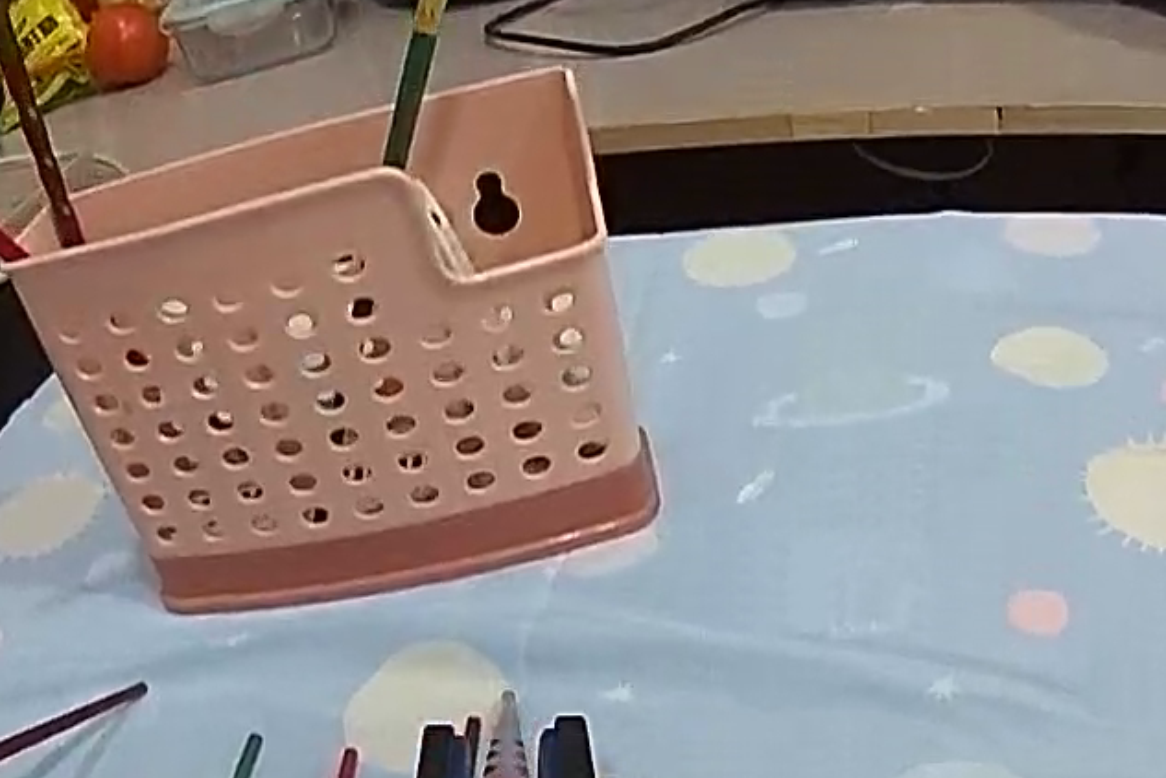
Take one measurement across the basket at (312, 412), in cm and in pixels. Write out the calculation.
Real size ≈ 16.0 cm
Edges: (282, 133), (393, 586)
Size in the image = sqrt((393 - 282)^2 + (586 - 133)^2) = 466 px
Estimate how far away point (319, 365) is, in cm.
35.3
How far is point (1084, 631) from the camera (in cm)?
30.5
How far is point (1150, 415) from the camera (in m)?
0.38
